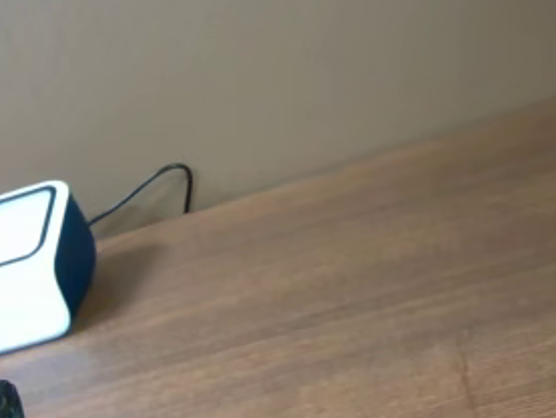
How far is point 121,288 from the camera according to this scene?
0.568 meters

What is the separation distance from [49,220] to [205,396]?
22.4 cm

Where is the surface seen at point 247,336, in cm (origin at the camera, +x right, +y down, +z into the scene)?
(-1.9, 8.5, 44.5)

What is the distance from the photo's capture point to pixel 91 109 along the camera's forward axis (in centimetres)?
61.9

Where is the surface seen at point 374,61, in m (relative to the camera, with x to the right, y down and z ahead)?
(0.090, -0.137, 0.594)

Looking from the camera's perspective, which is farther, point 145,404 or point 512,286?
point 145,404

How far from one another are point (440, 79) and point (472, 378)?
13.38 inches

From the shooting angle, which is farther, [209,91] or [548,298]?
[209,91]

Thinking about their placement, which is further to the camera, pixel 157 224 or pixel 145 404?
pixel 157 224

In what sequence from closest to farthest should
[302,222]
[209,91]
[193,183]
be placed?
[302,222] → [209,91] → [193,183]

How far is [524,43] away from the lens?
0.584m

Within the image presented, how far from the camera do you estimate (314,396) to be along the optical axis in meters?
0.373

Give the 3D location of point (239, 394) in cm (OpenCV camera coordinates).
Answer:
(-2.1, 11.0, 39.7)

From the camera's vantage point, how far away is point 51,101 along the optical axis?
2.023ft

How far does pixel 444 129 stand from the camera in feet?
2.053

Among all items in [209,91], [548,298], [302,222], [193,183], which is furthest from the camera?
[193,183]

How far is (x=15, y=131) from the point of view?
63.1cm

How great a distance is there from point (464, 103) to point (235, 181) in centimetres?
23.7

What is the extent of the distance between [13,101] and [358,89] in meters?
0.319

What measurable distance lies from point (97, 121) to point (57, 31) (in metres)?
0.088

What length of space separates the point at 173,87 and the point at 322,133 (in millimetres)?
146

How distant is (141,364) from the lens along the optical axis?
46.0 centimetres

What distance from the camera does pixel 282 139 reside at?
2.072 ft
